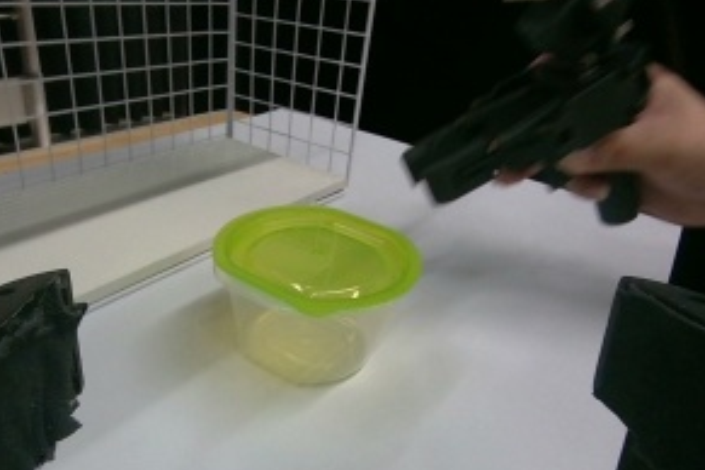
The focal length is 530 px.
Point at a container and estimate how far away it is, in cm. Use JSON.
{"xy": [316, 267], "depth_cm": 29.3}
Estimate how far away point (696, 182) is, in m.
0.288
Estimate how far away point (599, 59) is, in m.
0.276
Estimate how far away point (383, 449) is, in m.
0.242
